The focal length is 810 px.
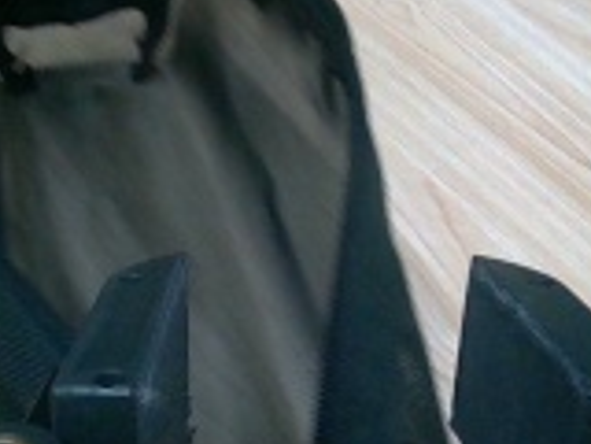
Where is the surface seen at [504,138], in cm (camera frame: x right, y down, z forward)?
(7.2, -2.8, 28.7)

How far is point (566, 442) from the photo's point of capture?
7.6 cm

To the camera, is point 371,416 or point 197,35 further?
point 197,35

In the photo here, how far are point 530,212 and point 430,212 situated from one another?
3.4 centimetres

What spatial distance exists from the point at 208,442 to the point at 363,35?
7.11 inches

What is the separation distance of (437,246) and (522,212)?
0.035 m

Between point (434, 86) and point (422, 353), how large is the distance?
6.88 inches

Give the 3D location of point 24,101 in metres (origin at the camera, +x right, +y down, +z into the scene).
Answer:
(-0.083, -0.036, 0.244)

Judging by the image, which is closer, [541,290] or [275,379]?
[541,290]

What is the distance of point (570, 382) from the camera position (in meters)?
0.076

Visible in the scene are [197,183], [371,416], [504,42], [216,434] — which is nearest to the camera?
[371,416]

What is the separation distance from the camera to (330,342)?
130 millimetres

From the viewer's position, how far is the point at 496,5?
1.123 ft

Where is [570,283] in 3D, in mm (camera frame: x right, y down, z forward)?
(83, 19, 247)

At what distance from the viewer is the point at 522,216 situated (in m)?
0.263

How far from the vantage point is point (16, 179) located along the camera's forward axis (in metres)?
0.225

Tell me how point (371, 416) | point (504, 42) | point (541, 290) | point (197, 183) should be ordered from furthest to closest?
point (504, 42) > point (197, 183) > point (371, 416) > point (541, 290)

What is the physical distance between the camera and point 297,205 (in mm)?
238

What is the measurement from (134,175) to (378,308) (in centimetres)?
12.6

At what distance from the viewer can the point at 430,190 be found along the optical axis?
264 mm

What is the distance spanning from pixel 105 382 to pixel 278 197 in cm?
17.1

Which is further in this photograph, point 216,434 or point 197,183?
point 197,183

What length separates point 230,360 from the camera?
0.678 ft
